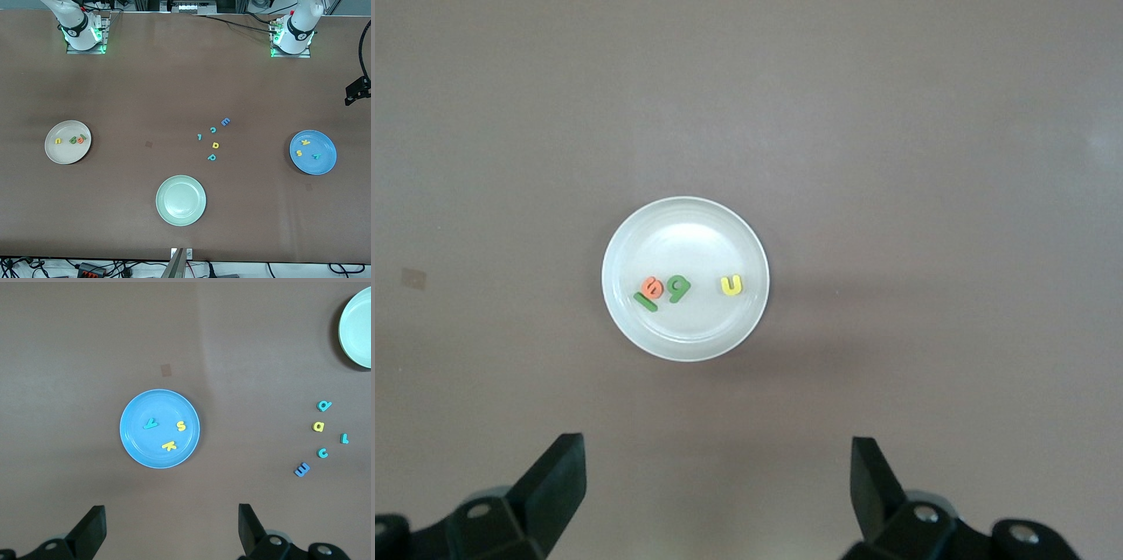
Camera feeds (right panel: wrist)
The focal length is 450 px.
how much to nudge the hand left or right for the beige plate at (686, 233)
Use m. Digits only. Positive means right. -0.064
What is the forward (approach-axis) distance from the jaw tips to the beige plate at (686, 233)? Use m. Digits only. 0.392
